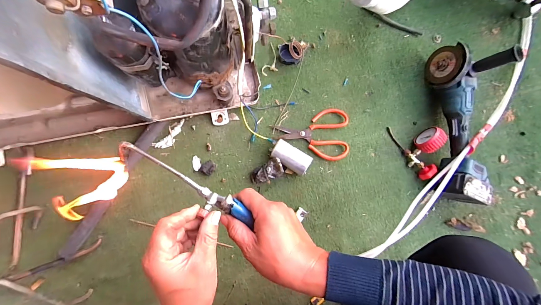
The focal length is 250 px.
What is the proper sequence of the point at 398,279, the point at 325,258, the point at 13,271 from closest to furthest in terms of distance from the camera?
1. the point at 398,279
2. the point at 325,258
3. the point at 13,271

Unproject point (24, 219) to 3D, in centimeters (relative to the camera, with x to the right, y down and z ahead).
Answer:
(-58.6, 15.9, 59.1)

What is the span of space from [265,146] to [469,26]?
2.133ft

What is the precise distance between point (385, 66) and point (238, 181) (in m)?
0.48

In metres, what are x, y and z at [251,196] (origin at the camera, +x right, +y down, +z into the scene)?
(-0.025, 0.059, 0.335)

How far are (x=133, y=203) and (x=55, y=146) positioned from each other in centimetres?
23.4

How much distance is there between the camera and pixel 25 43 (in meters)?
0.28

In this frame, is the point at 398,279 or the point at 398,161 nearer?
the point at 398,279

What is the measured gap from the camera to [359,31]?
0.64 metres

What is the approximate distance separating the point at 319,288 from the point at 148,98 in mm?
548

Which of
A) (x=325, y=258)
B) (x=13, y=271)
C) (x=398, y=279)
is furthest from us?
(x=13, y=271)

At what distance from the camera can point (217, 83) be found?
56.2 cm

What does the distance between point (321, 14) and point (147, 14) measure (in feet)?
1.53

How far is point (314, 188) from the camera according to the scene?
0.61m

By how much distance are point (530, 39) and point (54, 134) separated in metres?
1.26

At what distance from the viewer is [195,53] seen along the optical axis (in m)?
0.41

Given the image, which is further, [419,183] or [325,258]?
[419,183]

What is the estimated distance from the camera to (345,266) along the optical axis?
283 mm

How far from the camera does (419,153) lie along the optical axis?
2.078 ft

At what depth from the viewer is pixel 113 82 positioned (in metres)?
0.46

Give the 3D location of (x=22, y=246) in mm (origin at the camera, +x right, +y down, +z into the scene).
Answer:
(-595, 226, 596)

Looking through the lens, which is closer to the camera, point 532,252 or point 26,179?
point 26,179

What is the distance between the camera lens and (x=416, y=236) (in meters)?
0.64
